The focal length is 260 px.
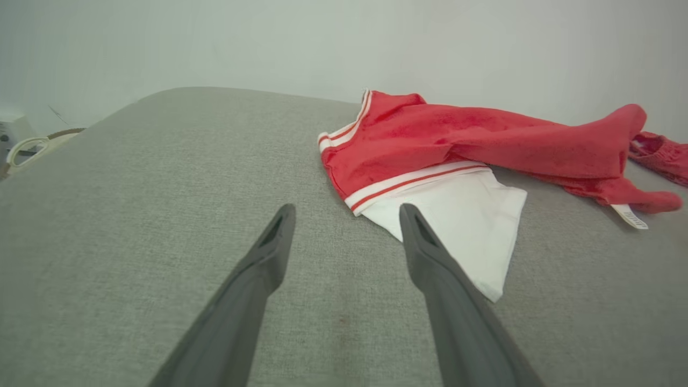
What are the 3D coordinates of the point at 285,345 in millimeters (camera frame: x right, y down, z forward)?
(-30, 85, 136)

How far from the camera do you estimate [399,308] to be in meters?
0.154

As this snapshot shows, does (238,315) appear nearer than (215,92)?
Yes

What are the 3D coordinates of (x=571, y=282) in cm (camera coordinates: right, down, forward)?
(16.2, 7.0, 18.0)

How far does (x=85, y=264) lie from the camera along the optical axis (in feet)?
0.508

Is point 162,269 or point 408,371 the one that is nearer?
point 408,371

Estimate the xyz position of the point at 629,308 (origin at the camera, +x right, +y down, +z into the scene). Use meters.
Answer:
(0.194, 0.085, 0.165)

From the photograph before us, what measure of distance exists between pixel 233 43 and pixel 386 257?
558 millimetres

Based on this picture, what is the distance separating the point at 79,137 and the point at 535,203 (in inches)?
18.63

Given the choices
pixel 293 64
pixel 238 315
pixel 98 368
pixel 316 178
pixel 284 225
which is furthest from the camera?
pixel 293 64

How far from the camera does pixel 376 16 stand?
0.513 metres

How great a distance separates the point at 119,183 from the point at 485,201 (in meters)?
0.308

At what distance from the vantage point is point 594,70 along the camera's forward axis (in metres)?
0.561

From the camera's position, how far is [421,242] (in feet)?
0.266

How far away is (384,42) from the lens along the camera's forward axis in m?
0.538

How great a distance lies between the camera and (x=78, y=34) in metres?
0.522

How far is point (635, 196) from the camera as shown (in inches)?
9.39

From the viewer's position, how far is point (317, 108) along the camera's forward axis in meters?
0.374

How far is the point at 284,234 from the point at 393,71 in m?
0.564

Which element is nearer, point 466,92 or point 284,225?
point 284,225

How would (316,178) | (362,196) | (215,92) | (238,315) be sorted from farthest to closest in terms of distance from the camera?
1. (215,92)
2. (316,178)
3. (362,196)
4. (238,315)

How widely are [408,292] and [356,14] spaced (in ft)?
1.741

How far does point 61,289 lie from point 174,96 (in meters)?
0.322
